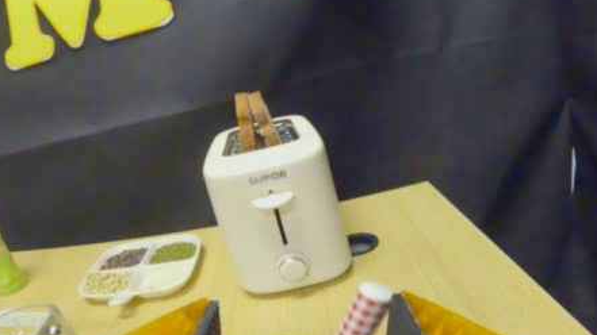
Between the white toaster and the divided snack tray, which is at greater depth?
divided snack tray

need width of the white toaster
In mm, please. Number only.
116

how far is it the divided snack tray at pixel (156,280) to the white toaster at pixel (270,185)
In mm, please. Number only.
222

